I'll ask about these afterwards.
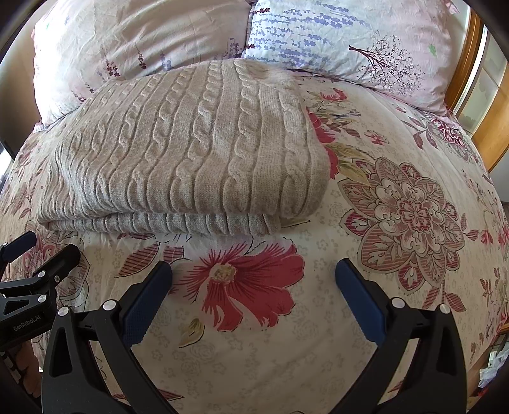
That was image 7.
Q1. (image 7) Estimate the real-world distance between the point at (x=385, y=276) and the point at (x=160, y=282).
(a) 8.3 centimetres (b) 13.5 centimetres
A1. b

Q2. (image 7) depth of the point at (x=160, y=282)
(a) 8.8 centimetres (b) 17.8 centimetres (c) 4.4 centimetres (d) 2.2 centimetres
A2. a

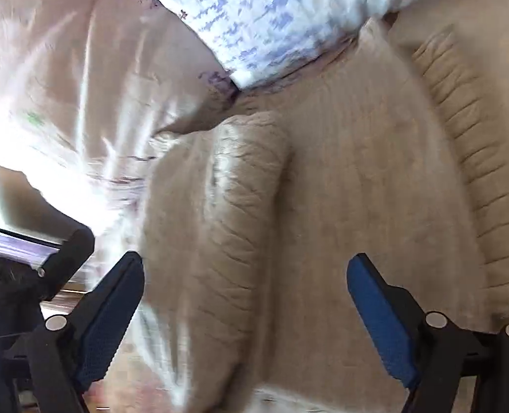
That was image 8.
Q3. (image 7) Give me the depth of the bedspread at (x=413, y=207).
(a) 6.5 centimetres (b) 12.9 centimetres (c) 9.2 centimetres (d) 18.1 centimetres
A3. b

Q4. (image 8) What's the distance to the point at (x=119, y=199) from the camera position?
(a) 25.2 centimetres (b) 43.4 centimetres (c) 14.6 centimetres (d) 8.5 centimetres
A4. b

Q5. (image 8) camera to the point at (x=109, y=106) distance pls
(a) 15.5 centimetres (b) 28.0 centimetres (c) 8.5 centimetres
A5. b

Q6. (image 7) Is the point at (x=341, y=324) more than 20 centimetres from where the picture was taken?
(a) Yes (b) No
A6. b

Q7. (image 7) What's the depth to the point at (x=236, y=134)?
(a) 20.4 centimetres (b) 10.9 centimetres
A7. b

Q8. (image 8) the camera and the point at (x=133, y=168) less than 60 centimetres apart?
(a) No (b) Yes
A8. b

